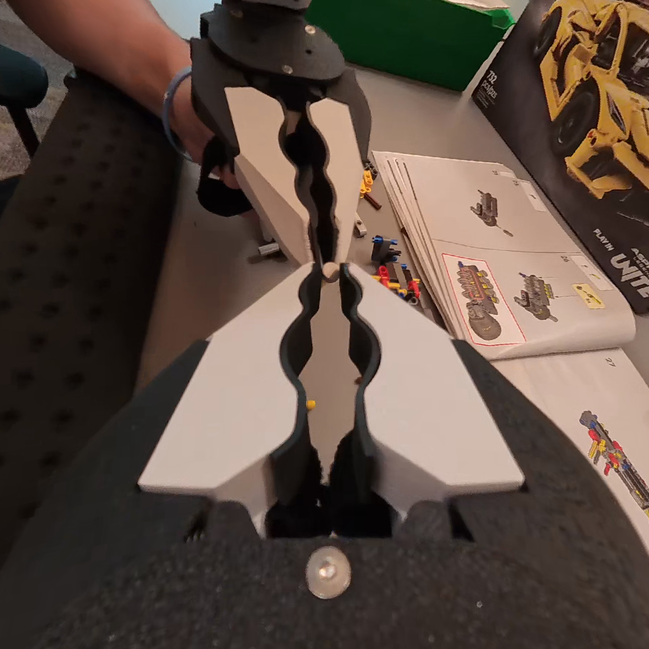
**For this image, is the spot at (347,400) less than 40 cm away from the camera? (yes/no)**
Yes

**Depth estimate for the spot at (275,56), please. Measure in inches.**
About 7.4 in

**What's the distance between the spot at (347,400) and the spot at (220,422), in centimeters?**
About 20.4 cm

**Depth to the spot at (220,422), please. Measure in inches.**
About 3.0 in

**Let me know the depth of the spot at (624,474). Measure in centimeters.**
About 29.8 cm

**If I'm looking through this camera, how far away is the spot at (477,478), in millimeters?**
About 65 mm

